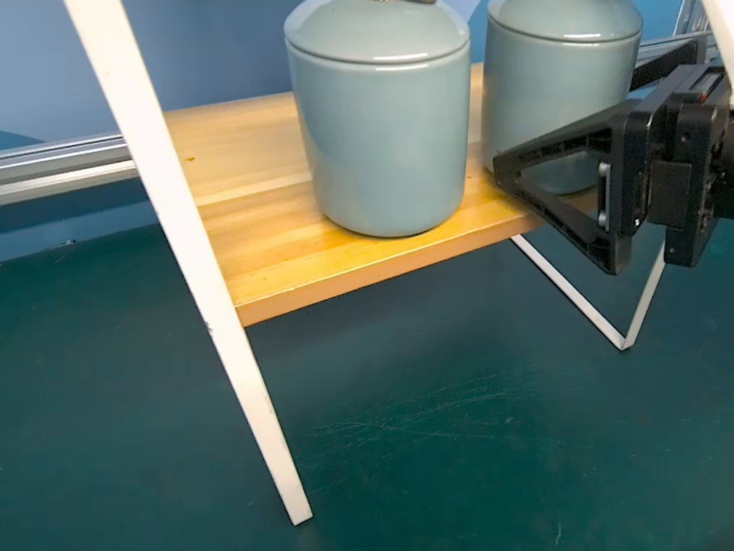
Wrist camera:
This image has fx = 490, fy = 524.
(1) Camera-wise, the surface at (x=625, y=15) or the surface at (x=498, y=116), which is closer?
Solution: The surface at (x=625, y=15).
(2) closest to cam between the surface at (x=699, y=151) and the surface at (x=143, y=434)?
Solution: The surface at (x=699, y=151).
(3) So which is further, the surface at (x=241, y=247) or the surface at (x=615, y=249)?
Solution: The surface at (x=241, y=247).
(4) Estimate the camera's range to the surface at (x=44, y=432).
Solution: 15 inches.
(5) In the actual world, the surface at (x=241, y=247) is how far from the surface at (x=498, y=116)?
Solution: 5 inches.
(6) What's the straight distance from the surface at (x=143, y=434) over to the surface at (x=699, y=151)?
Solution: 14 inches.
